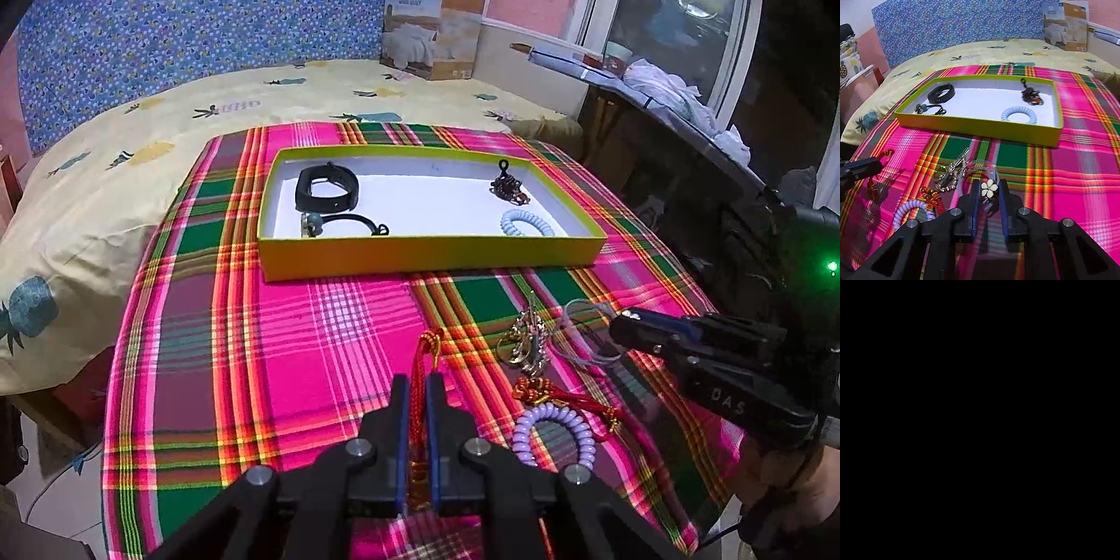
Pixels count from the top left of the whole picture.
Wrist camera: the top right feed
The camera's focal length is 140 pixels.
Prompt: The surface at (1066, 234) to the surface at (1078, 112), how far? I need it in mm.
Response: 233

Prompt: The surface at (1088, 141) to the surface at (907, 104), how far? I need it in mm.
Response: 334

Prompt: The surface at (999, 29) to the surface at (1090, 46), how far? I need it in mm.
Response: 934

Prompt: Depth to the surface at (1088, 141), please. I need it in mm.
Response: 167

Prompt: Distance of the surface at (1070, 208) from the lens? I need it in mm.
Response: 112

Prompt: How far does the surface at (999, 29) lie from the point of view of this shot? I need it in mm.
Response: 1133

Prompt: Report the depth value at the surface at (907, 104). I need it in mm.
Response: 266

